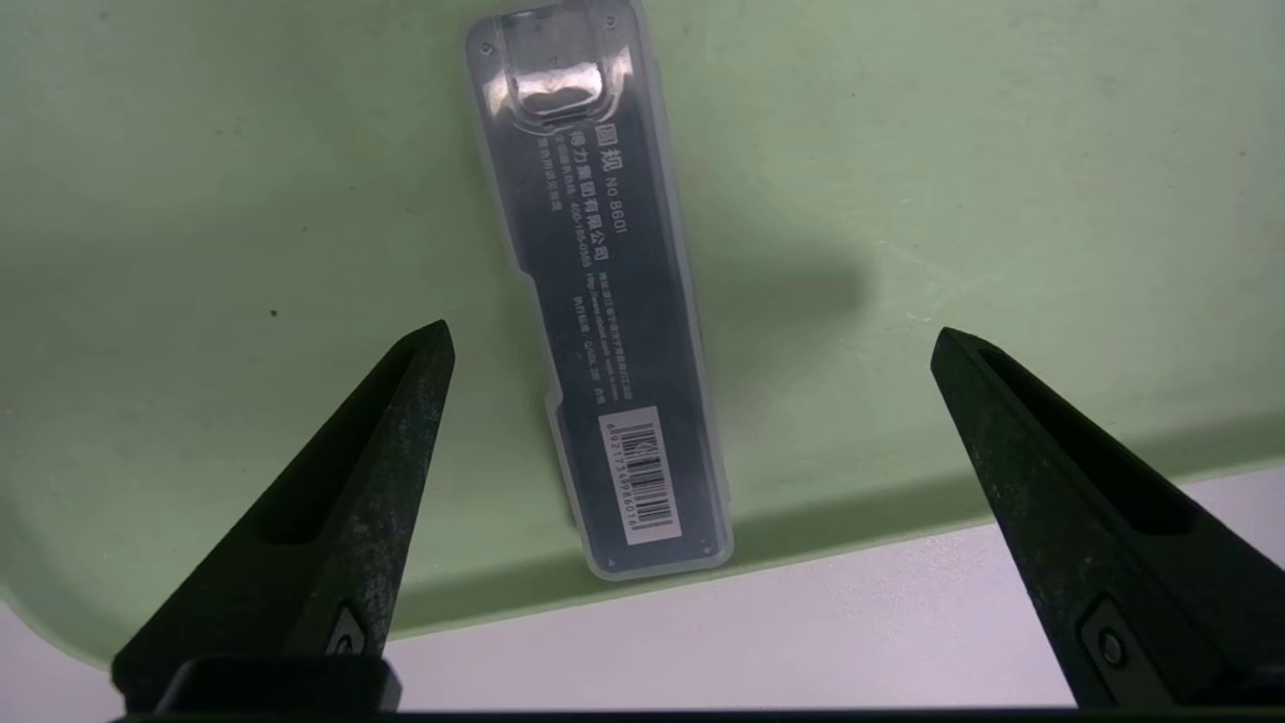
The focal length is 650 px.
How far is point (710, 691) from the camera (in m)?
0.19
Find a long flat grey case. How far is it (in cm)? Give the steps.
Pixel: (600, 290)
Edges: (536, 301), (689, 275)
Size in the image = sqrt((689 - 536)^2 + (301 - 275)^2) = 155 px
Physical size ≈ 3.2 cm
Distance from the camera = focal length * physical size / size in the image = 650 * 3.2 / 155 = 13.4 cm
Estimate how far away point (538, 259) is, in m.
0.13
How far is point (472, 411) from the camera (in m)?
0.16
